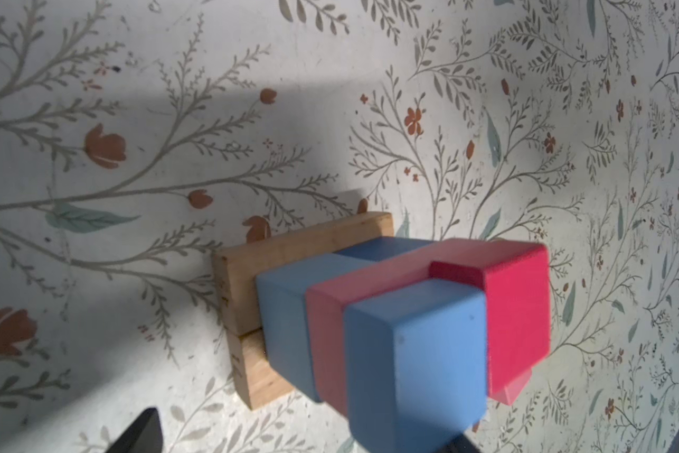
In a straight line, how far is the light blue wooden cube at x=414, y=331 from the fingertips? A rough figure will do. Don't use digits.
five centimetres
